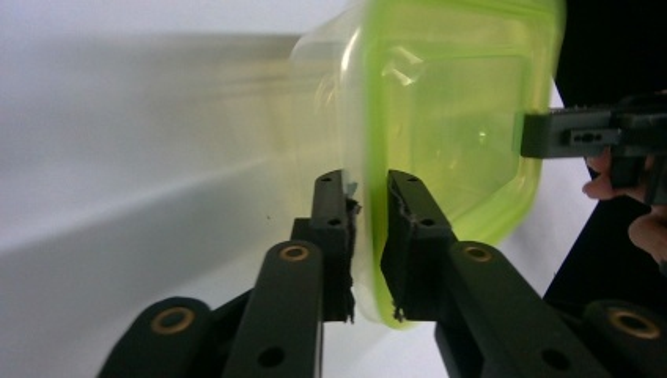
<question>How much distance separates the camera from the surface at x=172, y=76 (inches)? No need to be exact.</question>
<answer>5 in</answer>
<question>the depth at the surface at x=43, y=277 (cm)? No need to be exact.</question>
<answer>9 cm</answer>
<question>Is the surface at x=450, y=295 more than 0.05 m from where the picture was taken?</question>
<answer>yep</answer>
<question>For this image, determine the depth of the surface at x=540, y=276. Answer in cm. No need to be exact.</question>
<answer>27 cm</answer>
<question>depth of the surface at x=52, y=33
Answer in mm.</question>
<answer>106 mm</answer>
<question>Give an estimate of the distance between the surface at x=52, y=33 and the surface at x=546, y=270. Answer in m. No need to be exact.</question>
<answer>0.34 m</answer>
